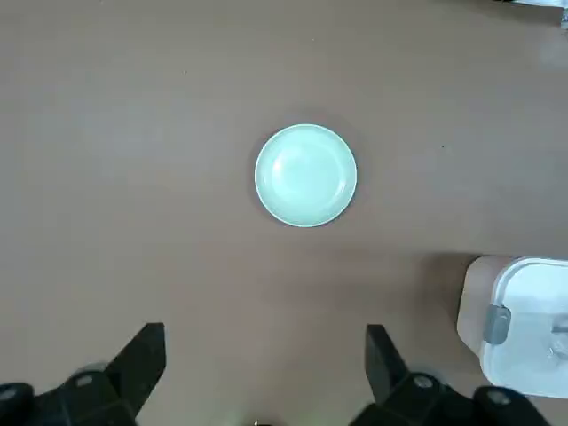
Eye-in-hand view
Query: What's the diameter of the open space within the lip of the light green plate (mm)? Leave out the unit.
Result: 178
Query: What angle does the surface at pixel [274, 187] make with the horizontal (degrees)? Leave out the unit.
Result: 10
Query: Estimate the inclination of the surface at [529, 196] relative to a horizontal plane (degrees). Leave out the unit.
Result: 0
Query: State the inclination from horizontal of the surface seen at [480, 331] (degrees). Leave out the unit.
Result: 78
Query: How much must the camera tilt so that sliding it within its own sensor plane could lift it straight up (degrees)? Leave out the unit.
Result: 85
